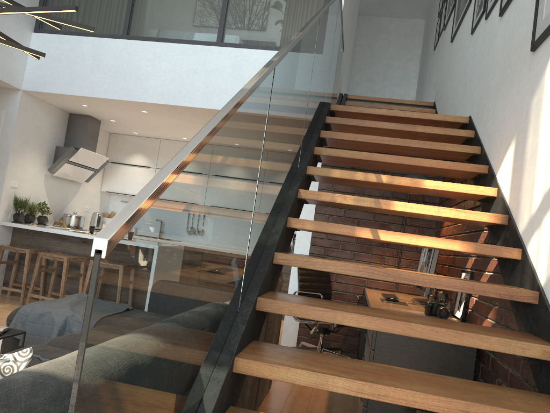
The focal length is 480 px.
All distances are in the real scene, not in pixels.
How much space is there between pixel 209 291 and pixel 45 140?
561 centimetres

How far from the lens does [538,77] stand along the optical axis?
2281mm

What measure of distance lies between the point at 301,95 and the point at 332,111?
56.0 inches

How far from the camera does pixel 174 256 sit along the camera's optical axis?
1.05m

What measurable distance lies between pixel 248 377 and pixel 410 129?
83.9 inches

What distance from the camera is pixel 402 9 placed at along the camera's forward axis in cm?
877

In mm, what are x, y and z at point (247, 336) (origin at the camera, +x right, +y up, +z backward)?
(-100, -482, -1762)

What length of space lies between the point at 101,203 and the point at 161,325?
7088 mm

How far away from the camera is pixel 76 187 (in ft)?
22.7

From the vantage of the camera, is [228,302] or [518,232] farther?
[518,232]

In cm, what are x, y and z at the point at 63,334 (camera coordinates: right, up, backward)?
(-137, -83, -308)

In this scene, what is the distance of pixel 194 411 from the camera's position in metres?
1.36

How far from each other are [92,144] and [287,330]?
3848 millimetres

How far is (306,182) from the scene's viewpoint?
299 cm

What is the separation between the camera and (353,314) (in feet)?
5.84

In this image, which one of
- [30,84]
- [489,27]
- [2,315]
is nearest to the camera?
[489,27]

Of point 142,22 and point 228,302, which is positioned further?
point 142,22

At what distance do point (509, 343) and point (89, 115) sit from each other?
20.0ft

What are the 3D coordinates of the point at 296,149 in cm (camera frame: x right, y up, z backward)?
(12, 32, -267)

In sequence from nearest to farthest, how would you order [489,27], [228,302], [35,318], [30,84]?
[228,302]
[35,318]
[489,27]
[30,84]

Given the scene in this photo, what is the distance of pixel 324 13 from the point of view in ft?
10.1

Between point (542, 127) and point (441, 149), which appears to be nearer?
point (542, 127)

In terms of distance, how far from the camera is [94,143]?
21.9 ft
